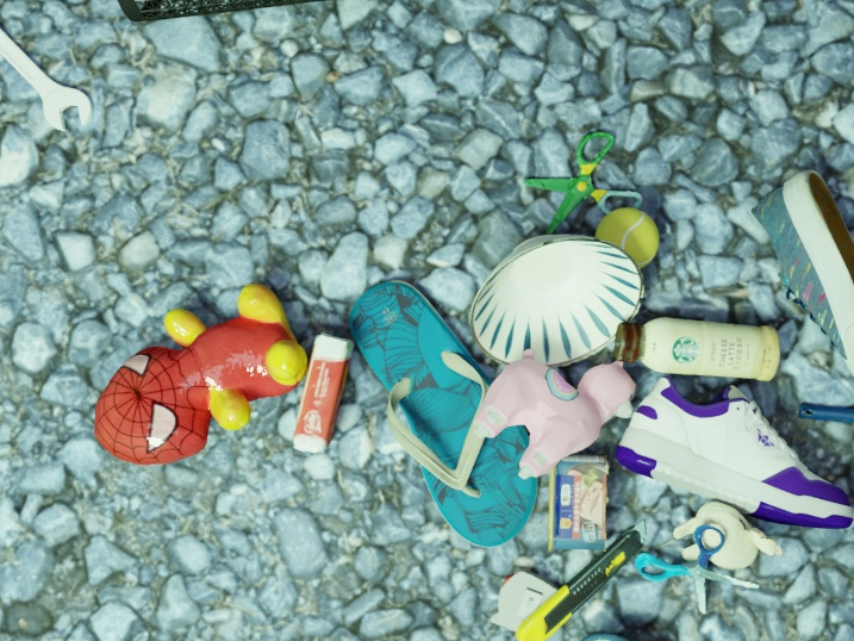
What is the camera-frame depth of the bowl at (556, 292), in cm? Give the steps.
Edge pixels: (472, 300), (641, 300)
Real size across the view ~ 17.0 cm
Apparent size = 641 - 472 = 169 px
Focal length ~ 1090 px
Distance = focal length * real size / apparent size = 1090 * 17.0 / 169 = 109.6 cm
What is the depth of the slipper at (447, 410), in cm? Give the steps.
Edge pixels: (370, 288), (520, 531)
Real size across the view ~ 28.9 cm
Apparent size = sqrt((520 - 370)**2 + (531 - 288)**2) = 286 px
Distance = focal length * real size / apparent size = 1090 * 28.9 / 286 = 110.1 cm
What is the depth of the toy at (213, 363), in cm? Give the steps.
Edge pixels: (94, 433), (288, 323)
Real size across the view ~ 22.0 cm
Apparent size = sqrt((288 - 94)**2 + (433 - 323)**2) = 223 px
Distance = focal length * real size / apparent size = 1090 * 22.0 / 223 = 107.5 cm
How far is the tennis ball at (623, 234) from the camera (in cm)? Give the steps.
Edge pixels: (603, 217), (656, 254)
Real size across the view ~ 6.6 cm
Apparent size = sqrt((656 - 603)**2 + (254 - 217)**2) = 65 px
Distance = focal length * real size / apparent size = 1090 * 6.6 / 65 = 110.7 cm
